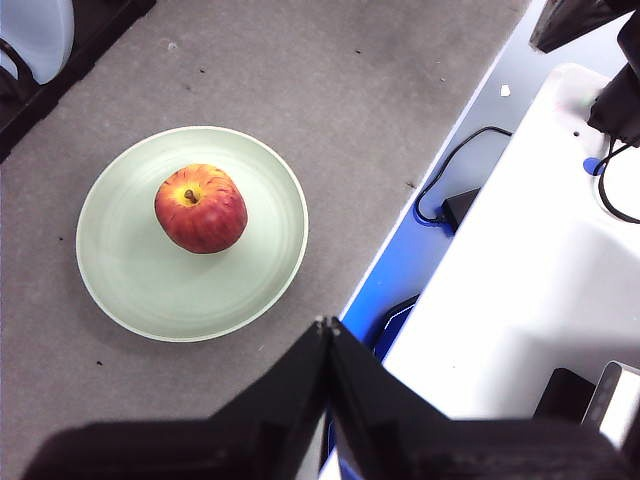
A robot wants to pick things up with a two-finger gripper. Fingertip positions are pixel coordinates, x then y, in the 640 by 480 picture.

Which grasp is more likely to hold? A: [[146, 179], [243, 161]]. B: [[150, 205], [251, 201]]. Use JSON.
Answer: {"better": "B", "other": "slips"}

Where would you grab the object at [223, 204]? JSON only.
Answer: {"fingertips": [[156, 241], [248, 183]]}

